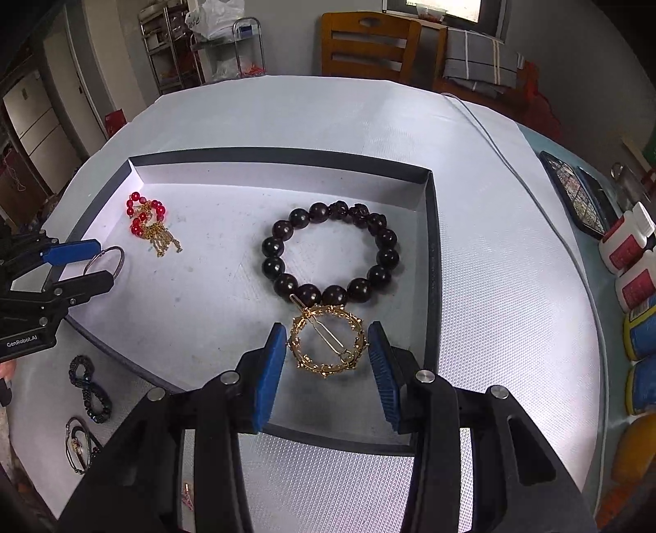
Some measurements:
Q1. In this photo, does the point at x=399, y=108 lie less than 20 inches from the point the shot was taken from? Format: JSON
A1. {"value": true}

Q2. Compute the depth of the gold hair clip seen at x=326, y=344 in camera coordinates. (in inches) Format: JSON
A2. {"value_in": 5.3}

Q3. Depth reading at the point at x=408, y=289, in inches? Format: JSON
A3. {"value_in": 6.0}

Q4. Next, the distance between the gold hair clip seen at x=326, y=344 and the point at x=208, y=239. (in inches) Format: JSON
A4. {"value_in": 4.6}

Q5. The point at x=280, y=287 and the point at x=208, y=239: how much farther off is the second one, in inches? Format: JSON
A5. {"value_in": 1.3}

Q6. what depth is the point at x=361, y=415 at
(in inches) Format: JSON
A6. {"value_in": 4.6}

